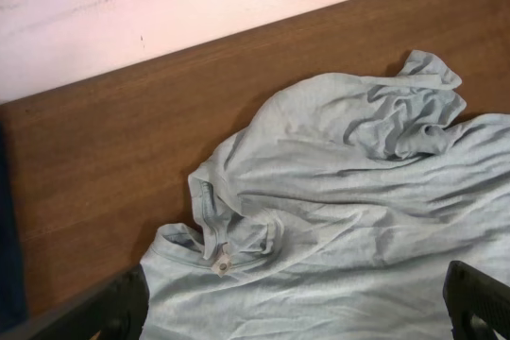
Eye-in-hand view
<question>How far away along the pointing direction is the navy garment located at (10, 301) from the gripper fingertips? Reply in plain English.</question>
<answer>The navy garment located at (10, 301) lies ahead of the gripper tips, along the gripper axis, by 120 mm.</answer>
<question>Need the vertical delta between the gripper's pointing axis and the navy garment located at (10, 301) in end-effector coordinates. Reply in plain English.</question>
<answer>In the wrist view, the vertical jog that puts the tool tip in line with the navy garment located at (10, 301) is 151 mm down.</answer>
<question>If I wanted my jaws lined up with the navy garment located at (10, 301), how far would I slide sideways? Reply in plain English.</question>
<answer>The side offset from the fingertips to the navy garment located at (10, 301) works out to 255 mm to the left.</answer>
